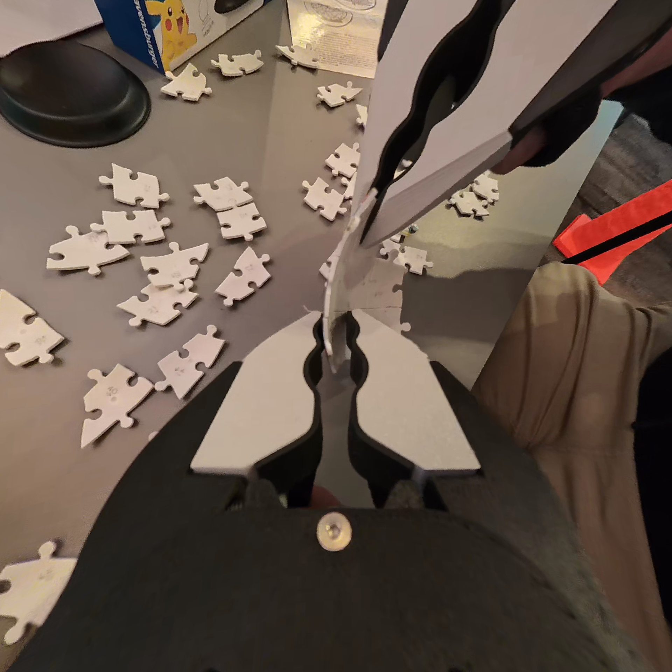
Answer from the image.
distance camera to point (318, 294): 19.9 centimeters.
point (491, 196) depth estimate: 26.7 centimeters.
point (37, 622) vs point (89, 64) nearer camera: Point (37, 622).
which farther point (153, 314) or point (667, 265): Point (667, 265).
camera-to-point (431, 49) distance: 9.9 centimeters.
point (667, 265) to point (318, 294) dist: 220.1 centimeters.
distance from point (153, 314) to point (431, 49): 18.0 centimeters.
